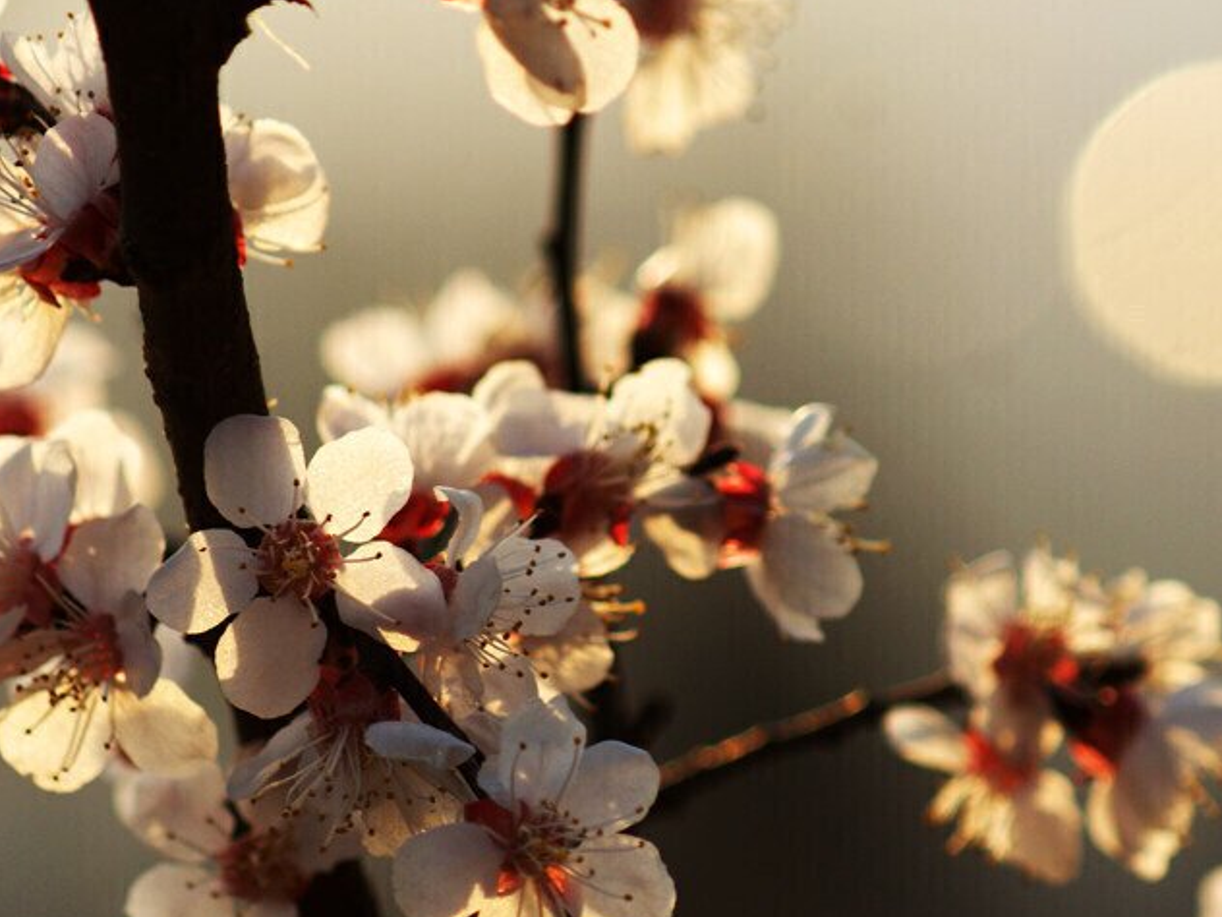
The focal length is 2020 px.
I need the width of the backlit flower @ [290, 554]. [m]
0.024 m.
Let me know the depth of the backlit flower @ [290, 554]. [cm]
16.0 cm.
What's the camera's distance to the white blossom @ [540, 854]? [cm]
16.9 cm.
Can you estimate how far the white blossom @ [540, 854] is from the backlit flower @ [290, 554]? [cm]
3.2 cm.
